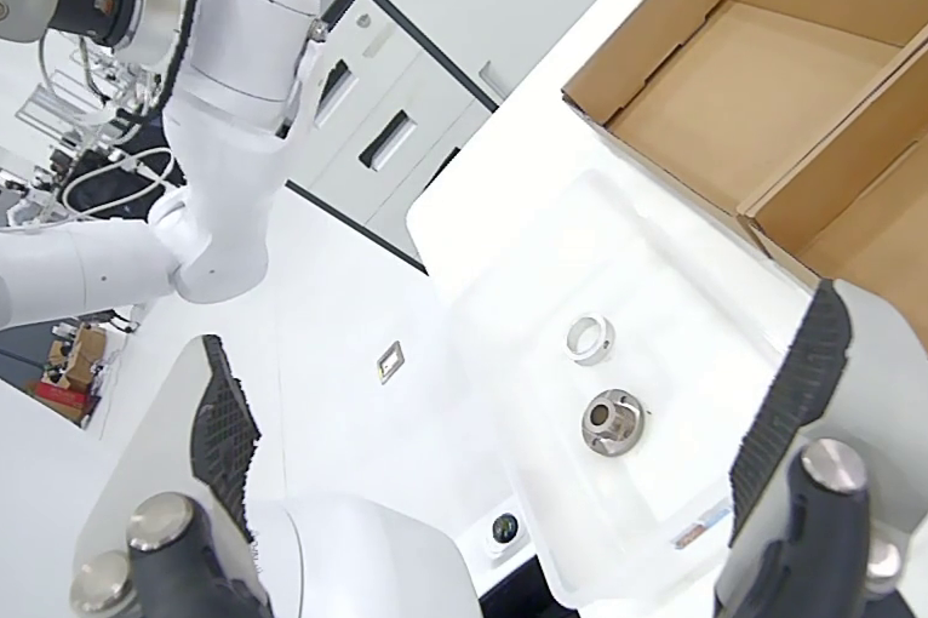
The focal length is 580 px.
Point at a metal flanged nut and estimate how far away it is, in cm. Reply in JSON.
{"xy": [614, 416], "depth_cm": 46.3}
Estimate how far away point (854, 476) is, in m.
0.071
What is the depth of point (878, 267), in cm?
39.7
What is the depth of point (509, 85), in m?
1.113
